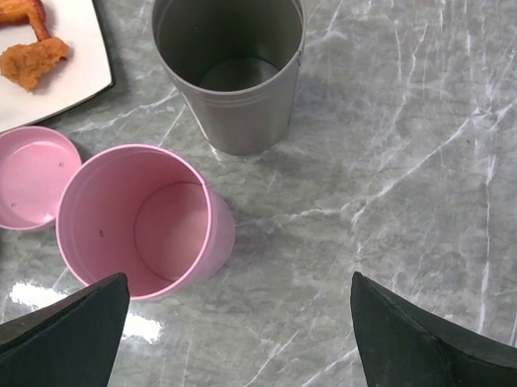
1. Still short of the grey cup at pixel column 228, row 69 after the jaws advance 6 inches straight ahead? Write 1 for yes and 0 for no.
1
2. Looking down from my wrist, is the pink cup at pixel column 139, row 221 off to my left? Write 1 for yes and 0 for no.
1
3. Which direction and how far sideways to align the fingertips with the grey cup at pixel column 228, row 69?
left 0.8 inches
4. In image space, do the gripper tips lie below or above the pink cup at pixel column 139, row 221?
below
